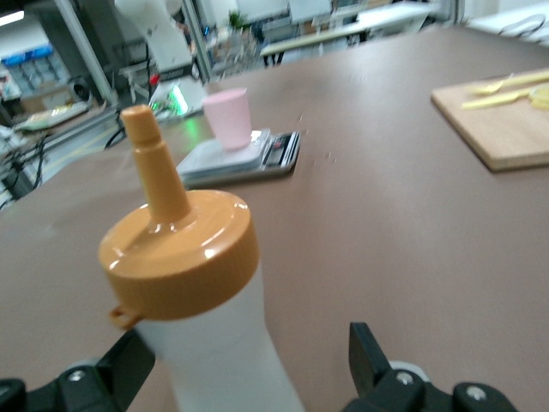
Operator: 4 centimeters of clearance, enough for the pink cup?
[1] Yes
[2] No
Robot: [2] No
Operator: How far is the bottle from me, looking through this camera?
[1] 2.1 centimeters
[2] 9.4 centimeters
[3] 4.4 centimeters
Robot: [2] 9.4 centimeters
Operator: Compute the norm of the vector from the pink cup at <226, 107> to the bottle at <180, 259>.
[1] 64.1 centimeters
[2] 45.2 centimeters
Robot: [2] 45.2 centimeters
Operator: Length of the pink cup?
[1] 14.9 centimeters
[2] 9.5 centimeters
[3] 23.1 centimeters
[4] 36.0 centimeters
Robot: [2] 9.5 centimeters
